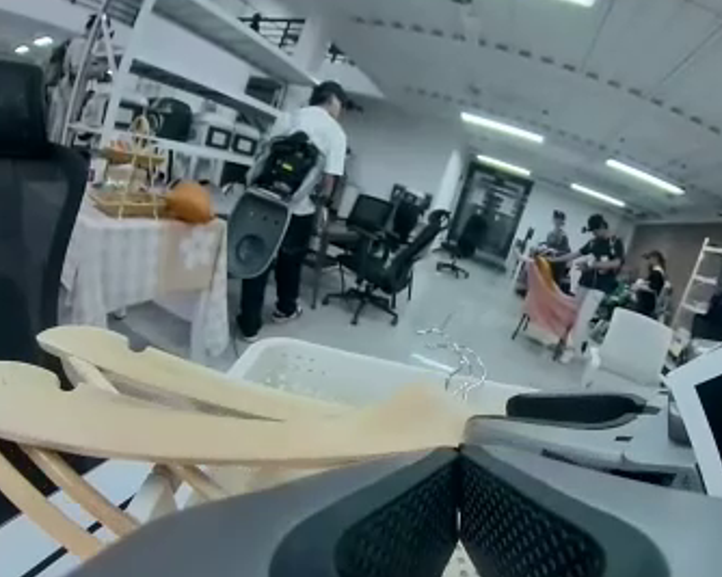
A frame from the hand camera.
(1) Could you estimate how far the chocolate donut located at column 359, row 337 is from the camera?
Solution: No chocolate donut in view
(2) Which one is less deep in the scene, the spot at pixel column 409, row 132 or the spot at pixel column 699, row 115?
Solution: The spot at pixel column 699, row 115
